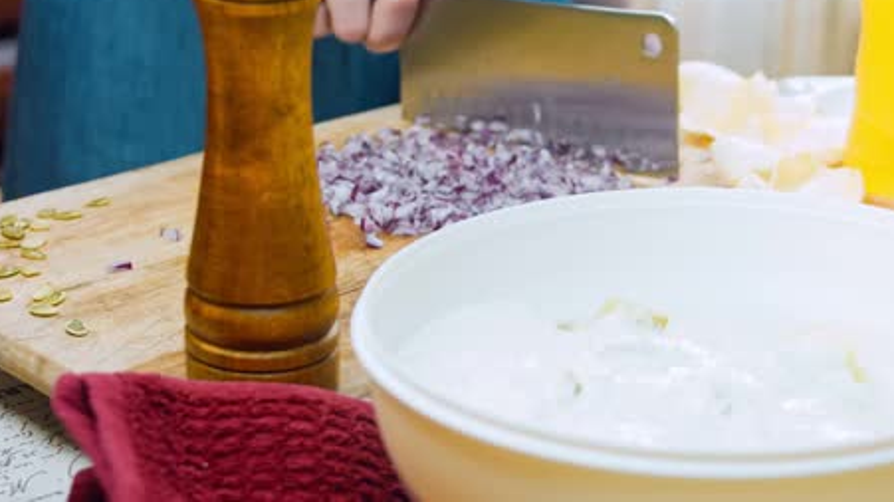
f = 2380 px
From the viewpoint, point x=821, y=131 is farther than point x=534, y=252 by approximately thirty-eight centimetres.
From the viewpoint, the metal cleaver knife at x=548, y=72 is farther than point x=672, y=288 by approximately thirty-seven centimetres.
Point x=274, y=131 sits one hundred nine centimetres from the camera.
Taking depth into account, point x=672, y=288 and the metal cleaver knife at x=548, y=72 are thirty-nine centimetres apart.
